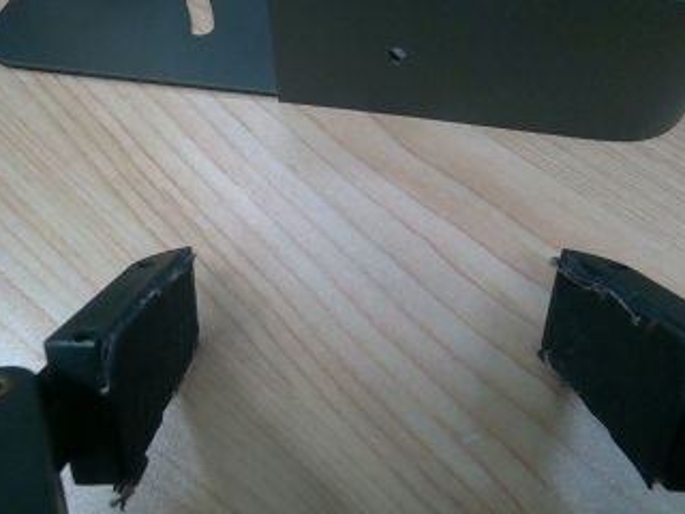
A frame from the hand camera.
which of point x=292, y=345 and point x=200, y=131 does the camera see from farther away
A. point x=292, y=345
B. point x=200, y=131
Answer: B
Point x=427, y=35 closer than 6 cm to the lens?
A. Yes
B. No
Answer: B
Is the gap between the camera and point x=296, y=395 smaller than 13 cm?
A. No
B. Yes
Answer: B
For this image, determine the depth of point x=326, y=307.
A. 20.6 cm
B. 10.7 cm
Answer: B
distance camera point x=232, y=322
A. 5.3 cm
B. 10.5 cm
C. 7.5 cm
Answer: B
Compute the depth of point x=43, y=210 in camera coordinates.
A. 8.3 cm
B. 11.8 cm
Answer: B
